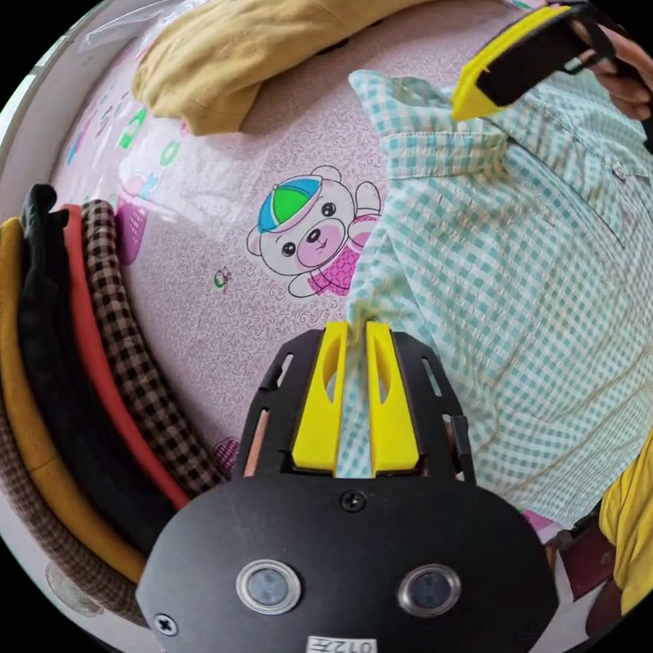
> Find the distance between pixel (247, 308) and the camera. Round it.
Roughly 0.26 metres.
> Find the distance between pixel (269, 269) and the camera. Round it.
Roughly 0.24 metres.
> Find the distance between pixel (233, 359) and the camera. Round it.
Roughly 0.28 metres.
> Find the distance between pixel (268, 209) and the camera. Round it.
Roughly 0.24 metres.
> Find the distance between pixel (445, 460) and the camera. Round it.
Roughly 0.06 metres.
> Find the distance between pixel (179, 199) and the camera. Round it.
Roughly 0.27 metres.
